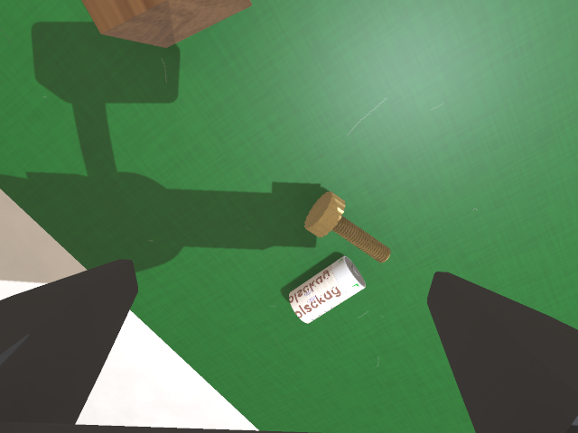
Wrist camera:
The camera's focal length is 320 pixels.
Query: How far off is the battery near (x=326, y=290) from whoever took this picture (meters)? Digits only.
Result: 0.216
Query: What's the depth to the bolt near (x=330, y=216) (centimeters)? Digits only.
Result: 19.0
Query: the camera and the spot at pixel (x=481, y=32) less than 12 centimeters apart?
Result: No.
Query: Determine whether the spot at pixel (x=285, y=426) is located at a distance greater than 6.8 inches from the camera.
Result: Yes.
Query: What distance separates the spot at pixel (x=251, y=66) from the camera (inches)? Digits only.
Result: 7.1
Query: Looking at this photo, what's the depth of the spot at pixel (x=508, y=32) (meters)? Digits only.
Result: 0.174
